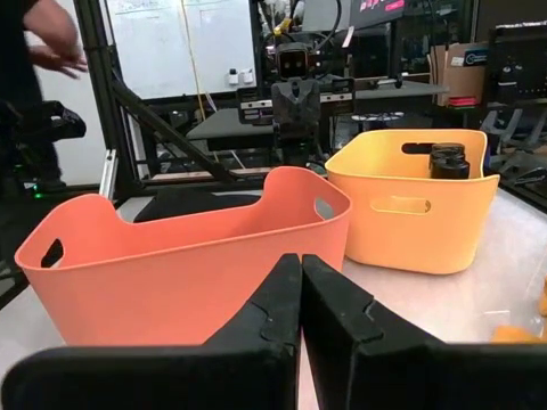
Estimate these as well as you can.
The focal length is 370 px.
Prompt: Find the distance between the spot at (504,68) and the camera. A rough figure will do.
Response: 2.13 meters

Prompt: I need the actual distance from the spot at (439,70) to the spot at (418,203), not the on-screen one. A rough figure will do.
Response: 2.22 meters

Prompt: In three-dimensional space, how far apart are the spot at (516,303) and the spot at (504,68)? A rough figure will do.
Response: 2.26 meters

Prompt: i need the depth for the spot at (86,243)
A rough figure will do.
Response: 0.40 meters

